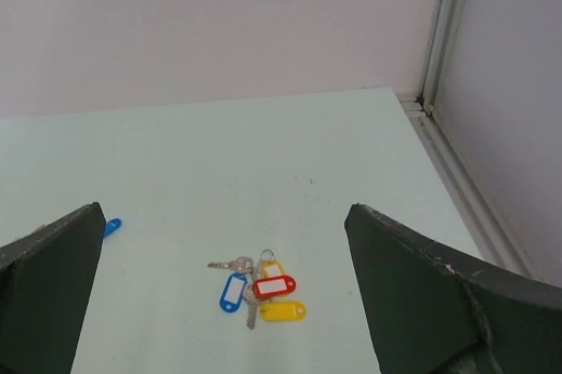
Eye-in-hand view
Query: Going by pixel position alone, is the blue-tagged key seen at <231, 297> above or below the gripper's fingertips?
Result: Below.
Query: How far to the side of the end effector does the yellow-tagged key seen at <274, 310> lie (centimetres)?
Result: Right by 5.0 centimetres.
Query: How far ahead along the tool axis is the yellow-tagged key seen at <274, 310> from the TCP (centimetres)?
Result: 7.9 centimetres.
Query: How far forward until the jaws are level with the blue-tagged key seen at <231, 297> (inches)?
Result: 3.8 inches.
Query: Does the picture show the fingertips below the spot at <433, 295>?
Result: No.
